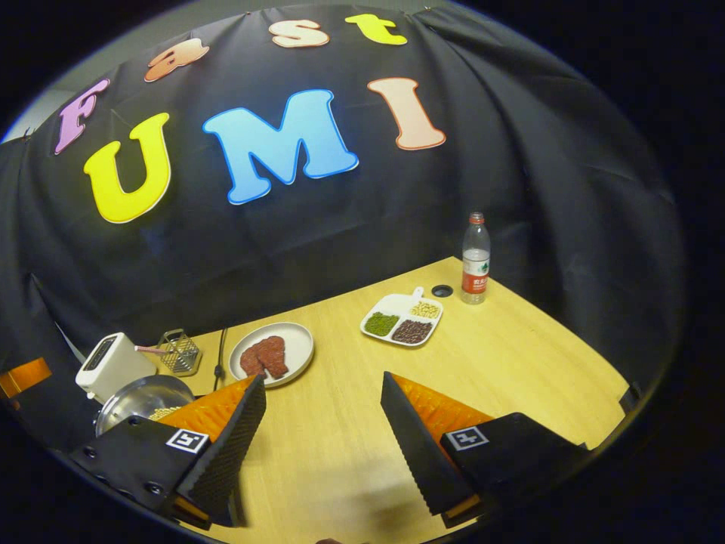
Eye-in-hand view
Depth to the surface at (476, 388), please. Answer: 32.0 cm
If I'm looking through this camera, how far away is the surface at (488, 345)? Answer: 39.8 cm
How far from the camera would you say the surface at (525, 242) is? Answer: 77.2 cm
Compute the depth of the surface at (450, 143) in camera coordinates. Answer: 60.8 cm
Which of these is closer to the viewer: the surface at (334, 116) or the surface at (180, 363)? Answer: the surface at (180, 363)
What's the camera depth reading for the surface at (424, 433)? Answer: 7.6 cm
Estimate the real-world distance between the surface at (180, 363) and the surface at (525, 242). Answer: 118.6 cm
